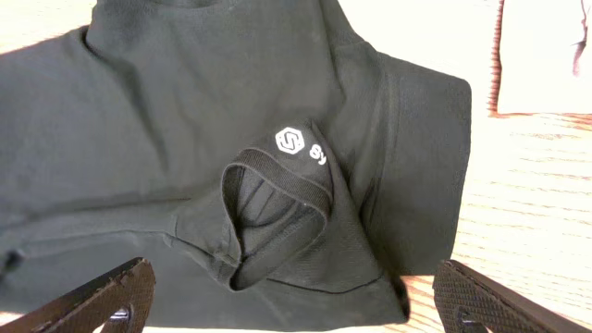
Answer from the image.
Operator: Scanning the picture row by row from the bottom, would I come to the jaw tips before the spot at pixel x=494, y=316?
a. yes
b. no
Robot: b. no
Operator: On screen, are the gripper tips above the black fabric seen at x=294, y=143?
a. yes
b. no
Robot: b. no
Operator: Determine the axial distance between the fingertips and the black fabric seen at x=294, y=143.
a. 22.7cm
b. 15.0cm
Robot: b. 15.0cm
